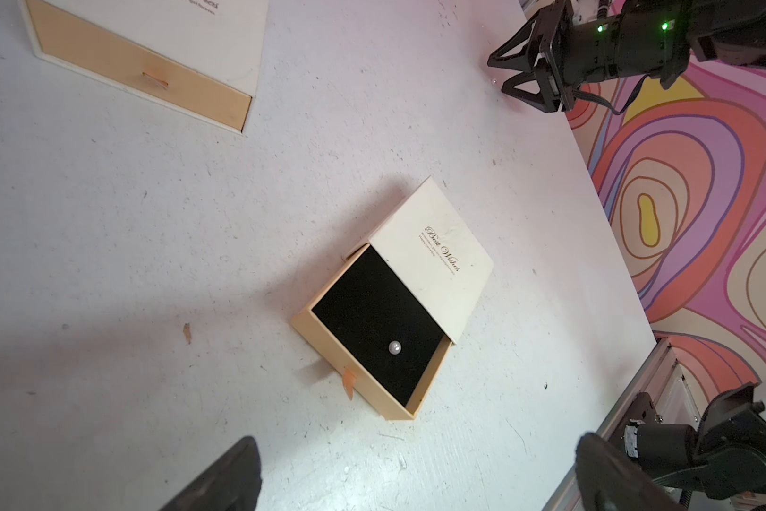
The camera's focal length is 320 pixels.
The drawer seen at [73, 39] sits 23.2 cm from the gripper's fingertips.
